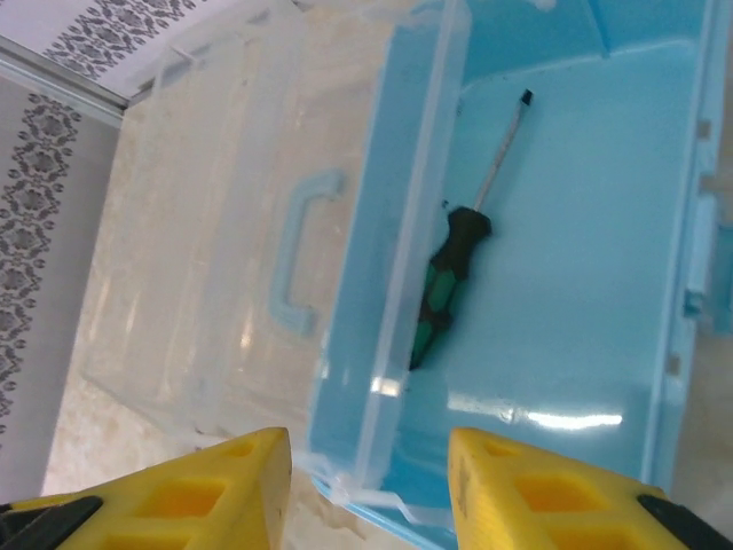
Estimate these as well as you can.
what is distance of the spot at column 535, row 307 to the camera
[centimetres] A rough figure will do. 24 centimeters
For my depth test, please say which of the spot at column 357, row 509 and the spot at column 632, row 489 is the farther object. the spot at column 357, row 509
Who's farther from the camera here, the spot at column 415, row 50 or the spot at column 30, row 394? the spot at column 30, row 394
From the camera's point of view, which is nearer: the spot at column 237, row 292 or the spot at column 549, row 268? the spot at column 549, row 268
